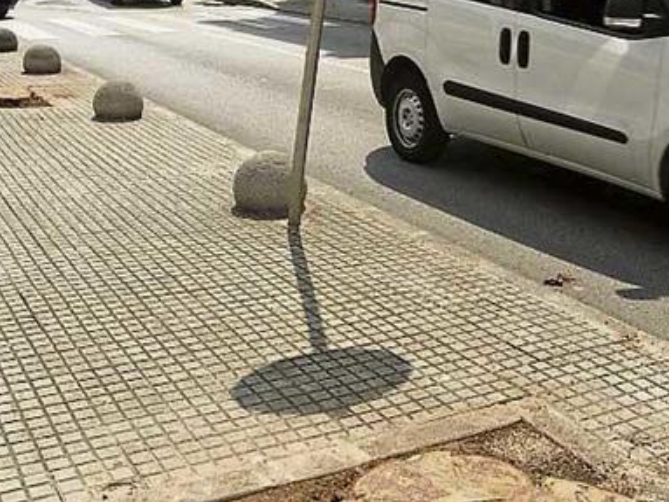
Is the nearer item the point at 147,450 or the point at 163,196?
the point at 147,450

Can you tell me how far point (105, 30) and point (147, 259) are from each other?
49.8ft

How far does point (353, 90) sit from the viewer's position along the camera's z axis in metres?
12.3

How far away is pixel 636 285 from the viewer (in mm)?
5707

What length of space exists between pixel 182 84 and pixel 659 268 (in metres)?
8.14

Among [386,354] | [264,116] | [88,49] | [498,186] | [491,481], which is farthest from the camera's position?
[88,49]

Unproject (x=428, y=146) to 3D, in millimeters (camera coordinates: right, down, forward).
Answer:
(740, -825, 8345)

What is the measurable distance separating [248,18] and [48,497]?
2075cm

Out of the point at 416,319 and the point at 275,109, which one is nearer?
the point at 416,319

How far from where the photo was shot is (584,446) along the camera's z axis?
3767 mm

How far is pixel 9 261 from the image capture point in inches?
231

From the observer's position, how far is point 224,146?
8.99 meters

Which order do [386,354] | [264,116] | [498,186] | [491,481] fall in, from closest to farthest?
[491,481], [386,354], [498,186], [264,116]

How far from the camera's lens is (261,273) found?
18.5 feet

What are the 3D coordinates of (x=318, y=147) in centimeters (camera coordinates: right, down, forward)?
(-14, -90, 922)

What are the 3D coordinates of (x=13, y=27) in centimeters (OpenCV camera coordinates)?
(-630, -438, 2063)

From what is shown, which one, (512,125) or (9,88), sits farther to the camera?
(9,88)

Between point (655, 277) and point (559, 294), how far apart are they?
76 cm

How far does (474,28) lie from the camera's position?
7405 mm

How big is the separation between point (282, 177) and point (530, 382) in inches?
109

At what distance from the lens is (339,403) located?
4123 millimetres

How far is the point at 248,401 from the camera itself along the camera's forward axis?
13.6ft

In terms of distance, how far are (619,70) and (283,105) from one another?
562cm
